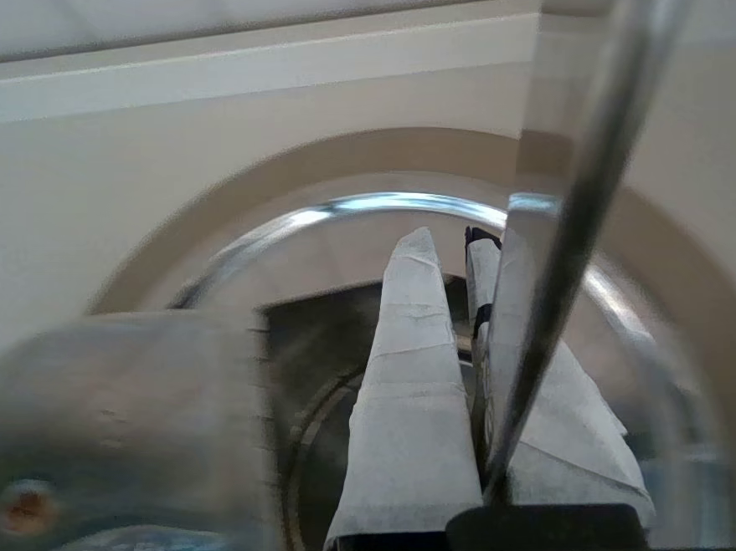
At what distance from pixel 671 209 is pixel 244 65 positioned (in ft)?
0.751

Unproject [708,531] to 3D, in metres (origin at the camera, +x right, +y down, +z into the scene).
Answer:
(0.121, 0.091, 0.181)

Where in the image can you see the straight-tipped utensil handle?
[584,218]

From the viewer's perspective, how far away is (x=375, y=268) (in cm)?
24.8

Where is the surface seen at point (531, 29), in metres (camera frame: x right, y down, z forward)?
(0.083, -0.125, 0.265)

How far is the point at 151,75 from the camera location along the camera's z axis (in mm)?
303

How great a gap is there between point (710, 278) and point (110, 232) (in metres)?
0.288

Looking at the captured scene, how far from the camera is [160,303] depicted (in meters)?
0.254

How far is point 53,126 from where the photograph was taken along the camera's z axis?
32.7 cm

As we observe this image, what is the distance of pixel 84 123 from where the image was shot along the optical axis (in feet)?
1.062

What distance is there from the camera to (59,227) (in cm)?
29.5

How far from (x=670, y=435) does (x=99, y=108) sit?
0.338m

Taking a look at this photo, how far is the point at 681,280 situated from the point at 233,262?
203 millimetres

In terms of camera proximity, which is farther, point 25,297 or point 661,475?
point 25,297

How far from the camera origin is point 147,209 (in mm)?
289

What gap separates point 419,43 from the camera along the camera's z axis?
0.900ft

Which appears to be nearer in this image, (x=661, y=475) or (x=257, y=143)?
(x=661, y=475)
